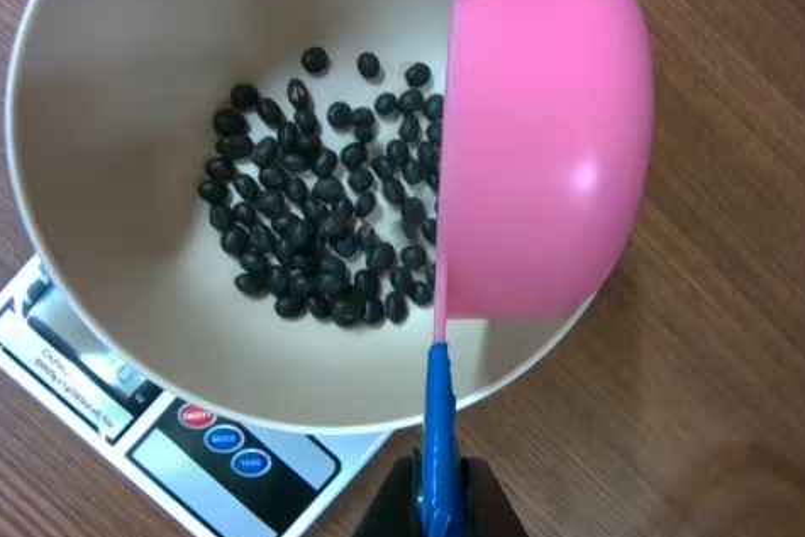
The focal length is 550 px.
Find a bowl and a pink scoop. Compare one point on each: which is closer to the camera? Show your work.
Bowl: pixel (136, 49), depth ≈ 16.8 cm
Pink scoop: pixel (551, 92), depth ≈ 9.0 cm
Comparison: 9.0 < 16.8
Closer to the camera: pink scoop
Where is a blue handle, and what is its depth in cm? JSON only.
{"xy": [441, 473], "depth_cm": 7.6}
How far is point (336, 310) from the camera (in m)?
0.204
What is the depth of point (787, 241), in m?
0.271
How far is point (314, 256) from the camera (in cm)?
20.5
